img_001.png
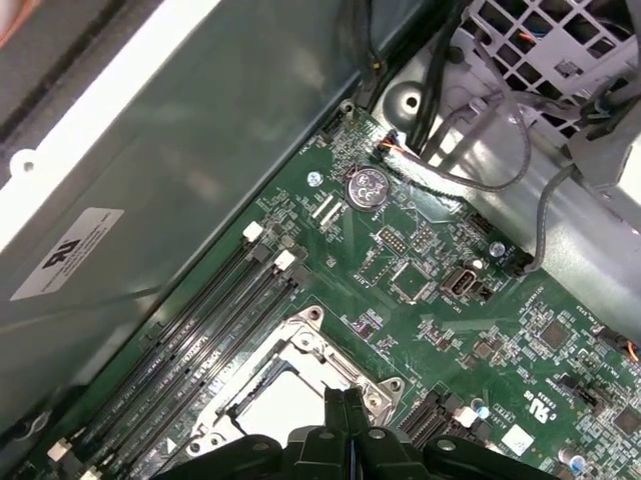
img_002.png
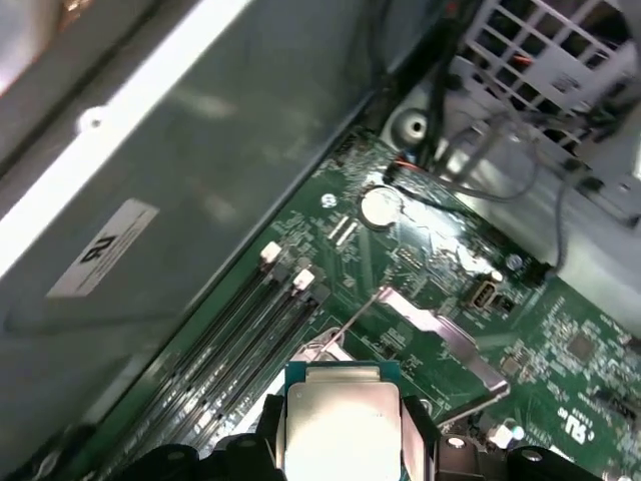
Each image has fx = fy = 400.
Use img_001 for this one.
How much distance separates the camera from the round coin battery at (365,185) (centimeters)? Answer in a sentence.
The depth is 19.9 cm.
